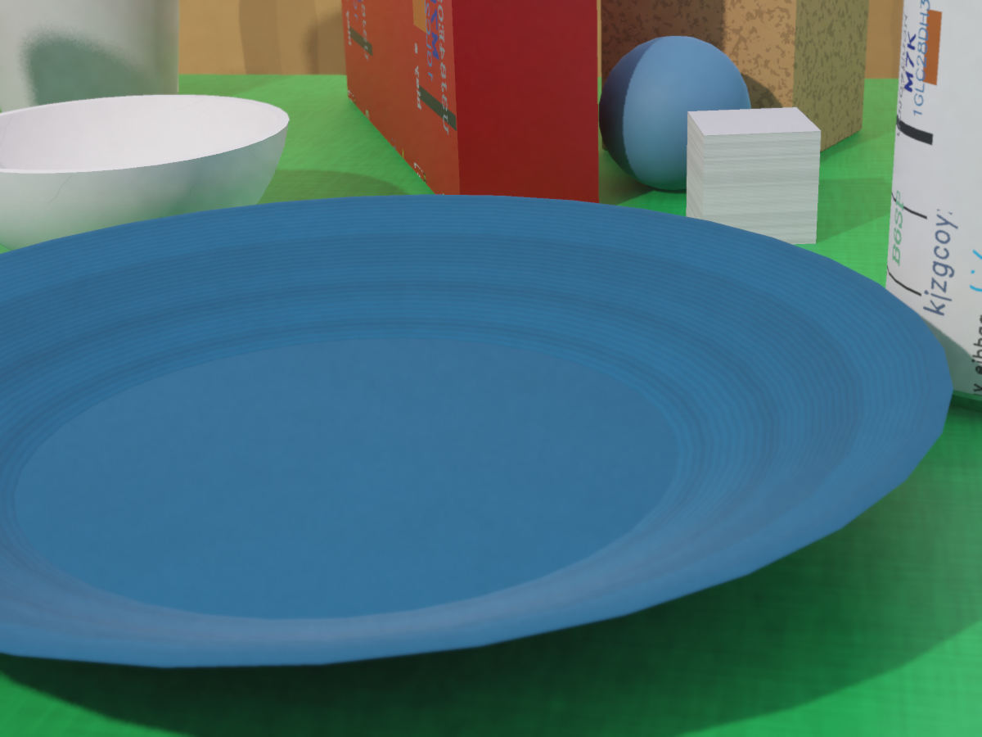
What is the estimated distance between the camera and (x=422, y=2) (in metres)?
0.417

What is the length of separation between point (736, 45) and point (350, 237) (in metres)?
0.164

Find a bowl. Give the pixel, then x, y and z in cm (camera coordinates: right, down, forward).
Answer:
(128, 142), at (-10.1, -6.3, 41.9)

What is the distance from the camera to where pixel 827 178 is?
43.8cm

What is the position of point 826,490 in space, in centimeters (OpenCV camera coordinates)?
(4.6, 1.7, 20.6)

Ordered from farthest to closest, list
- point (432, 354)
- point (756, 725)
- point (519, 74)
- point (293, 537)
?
point (519, 74)
point (432, 354)
point (293, 537)
point (756, 725)

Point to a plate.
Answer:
[426,423]

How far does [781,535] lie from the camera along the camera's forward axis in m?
0.188

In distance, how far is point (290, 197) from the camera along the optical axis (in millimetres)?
438

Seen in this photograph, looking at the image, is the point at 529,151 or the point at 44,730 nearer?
the point at 44,730

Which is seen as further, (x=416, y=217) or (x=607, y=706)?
(x=416, y=217)

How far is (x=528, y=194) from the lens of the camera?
40.5 cm

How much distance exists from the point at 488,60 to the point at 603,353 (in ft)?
0.408

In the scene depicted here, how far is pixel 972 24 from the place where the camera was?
0.251 meters

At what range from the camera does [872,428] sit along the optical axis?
0.224 m

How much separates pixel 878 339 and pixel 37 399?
0.499ft

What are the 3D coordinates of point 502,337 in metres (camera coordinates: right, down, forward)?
(0.002, -0.006, 0.308)

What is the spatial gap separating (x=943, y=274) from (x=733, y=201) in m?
0.109

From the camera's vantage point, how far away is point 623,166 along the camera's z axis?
423mm
